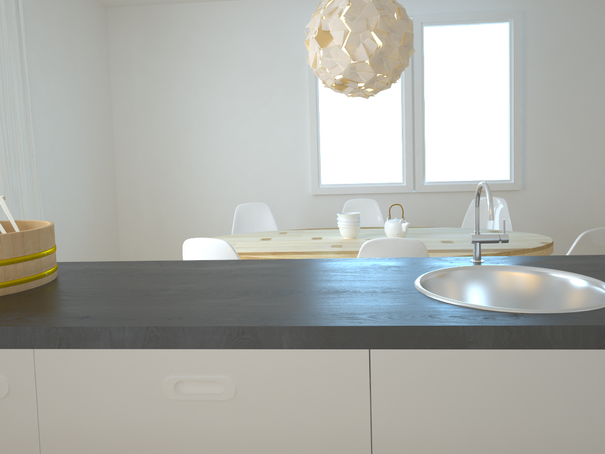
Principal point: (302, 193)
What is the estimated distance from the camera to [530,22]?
4625 mm

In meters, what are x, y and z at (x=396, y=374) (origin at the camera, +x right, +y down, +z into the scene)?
(0.16, 0.31, 0.89)

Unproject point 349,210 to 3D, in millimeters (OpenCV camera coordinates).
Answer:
(376, 129, 4184)

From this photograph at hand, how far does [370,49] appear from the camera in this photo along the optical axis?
2.79m

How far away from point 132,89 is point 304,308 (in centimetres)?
443

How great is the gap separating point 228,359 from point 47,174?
3.47m

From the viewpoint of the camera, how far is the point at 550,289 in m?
1.24

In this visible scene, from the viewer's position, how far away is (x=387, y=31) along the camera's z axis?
2.79 metres

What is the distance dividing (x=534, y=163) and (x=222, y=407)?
4444mm

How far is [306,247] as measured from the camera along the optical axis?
3.00 m

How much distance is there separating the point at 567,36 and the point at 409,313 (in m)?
4.53

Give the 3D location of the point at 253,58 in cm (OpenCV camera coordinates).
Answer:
(-45, -126, 484)

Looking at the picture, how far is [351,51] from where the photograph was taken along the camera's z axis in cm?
281

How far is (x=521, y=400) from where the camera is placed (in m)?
0.88

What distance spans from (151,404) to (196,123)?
165 inches

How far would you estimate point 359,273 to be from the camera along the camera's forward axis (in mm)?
1288

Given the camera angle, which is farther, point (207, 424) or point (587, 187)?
point (587, 187)

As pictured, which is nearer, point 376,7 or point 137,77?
point 376,7

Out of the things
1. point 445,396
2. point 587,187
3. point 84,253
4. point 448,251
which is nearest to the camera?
point 445,396

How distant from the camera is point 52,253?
1314mm

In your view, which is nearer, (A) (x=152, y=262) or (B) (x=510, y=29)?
(A) (x=152, y=262)

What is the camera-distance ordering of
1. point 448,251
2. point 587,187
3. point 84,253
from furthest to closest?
1. point 587,187
2. point 84,253
3. point 448,251

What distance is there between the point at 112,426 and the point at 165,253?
4.22 m
